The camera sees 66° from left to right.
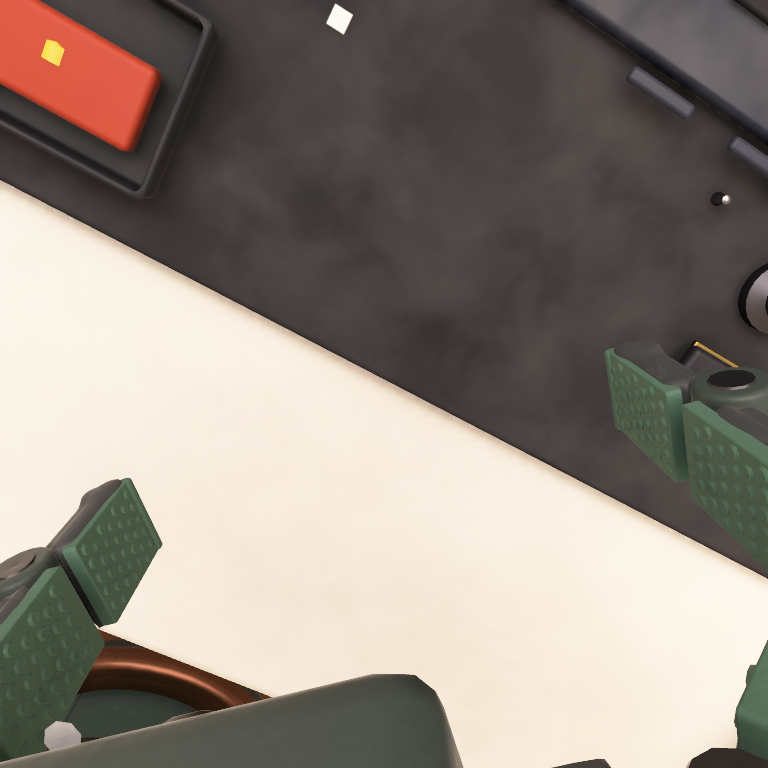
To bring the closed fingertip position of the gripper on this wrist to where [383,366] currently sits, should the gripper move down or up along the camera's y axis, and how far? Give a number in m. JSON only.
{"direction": "up", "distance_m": 0.028}

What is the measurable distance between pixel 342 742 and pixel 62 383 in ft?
0.978

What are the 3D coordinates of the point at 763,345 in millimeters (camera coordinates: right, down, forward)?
(176, -18, 273)

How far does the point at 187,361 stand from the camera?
281 millimetres

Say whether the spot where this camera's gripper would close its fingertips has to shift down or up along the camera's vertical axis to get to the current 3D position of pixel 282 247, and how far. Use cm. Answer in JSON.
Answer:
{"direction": "up", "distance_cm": 7.8}

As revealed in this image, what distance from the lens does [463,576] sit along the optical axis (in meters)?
0.326

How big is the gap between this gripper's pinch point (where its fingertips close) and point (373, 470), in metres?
0.134

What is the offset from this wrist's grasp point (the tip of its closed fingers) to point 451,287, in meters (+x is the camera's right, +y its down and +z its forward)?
(0.033, -0.062, 0.090)

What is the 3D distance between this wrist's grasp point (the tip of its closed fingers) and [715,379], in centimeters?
8.9

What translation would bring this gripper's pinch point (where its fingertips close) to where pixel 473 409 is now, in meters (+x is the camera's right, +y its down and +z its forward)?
(0.046, -0.007, 0.110)

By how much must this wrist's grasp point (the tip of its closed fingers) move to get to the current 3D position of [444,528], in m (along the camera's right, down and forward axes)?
(0.036, 0.058, 0.144)

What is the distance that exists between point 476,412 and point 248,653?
0.197 metres

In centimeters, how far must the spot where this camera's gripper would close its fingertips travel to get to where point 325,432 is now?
12.7

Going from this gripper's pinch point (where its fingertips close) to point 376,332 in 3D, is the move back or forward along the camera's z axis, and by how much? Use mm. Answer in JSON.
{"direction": "forward", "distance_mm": 96}

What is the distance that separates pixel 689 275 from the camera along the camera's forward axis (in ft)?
0.858

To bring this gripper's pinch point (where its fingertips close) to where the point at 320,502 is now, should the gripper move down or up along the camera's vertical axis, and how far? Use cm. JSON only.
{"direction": "down", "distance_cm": 4.2}

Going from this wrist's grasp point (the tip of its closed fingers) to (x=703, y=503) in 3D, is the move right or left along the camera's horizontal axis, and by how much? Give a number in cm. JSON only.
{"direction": "right", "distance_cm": 7.1}

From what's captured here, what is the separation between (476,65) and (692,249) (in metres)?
0.121

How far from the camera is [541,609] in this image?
33.5 centimetres

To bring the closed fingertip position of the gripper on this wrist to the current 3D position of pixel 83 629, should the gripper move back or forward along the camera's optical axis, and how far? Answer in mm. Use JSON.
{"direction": "back", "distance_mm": 36}
